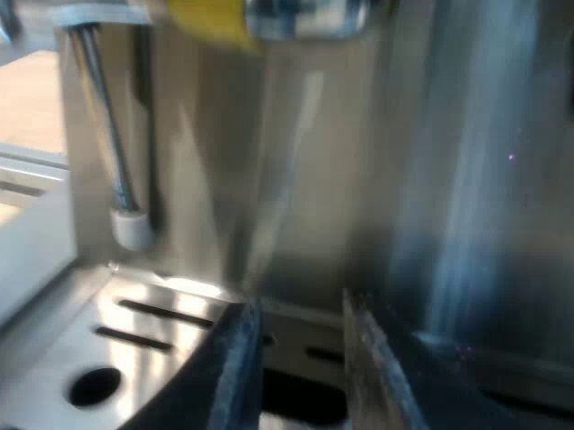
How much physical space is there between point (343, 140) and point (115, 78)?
0.09 meters

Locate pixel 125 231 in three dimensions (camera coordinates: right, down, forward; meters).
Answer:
(-0.064, 0.007, 0.224)

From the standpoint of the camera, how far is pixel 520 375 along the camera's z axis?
0.20 meters

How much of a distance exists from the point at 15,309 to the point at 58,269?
1.14 inches

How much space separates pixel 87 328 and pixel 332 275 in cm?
9.6

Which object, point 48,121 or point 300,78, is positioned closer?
point 300,78

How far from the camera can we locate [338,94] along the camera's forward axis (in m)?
0.18

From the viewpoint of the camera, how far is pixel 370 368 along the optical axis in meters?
0.09

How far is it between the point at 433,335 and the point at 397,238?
4.5 centimetres

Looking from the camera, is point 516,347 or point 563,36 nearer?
point 563,36

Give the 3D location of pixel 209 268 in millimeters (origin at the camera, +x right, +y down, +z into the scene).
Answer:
(-32, 22, 232)

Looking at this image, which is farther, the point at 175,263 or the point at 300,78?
the point at 175,263

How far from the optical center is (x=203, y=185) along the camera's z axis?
0.21 m

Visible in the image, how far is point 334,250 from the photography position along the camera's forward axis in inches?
8.28

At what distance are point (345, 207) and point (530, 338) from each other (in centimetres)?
8.4

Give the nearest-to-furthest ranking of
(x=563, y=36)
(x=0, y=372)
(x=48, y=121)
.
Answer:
1. (x=563, y=36)
2. (x=0, y=372)
3. (x=48, y=121)

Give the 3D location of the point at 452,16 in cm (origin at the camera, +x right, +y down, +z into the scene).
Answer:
(4.8, -5.7, 16.2)

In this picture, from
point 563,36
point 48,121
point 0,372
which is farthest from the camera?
point 48,121

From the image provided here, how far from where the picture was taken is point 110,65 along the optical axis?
0.20 m

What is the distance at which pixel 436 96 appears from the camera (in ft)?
0.57

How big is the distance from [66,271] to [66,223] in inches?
2.03

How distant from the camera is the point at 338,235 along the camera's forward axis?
0.21 metres

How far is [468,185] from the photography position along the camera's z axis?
184mm
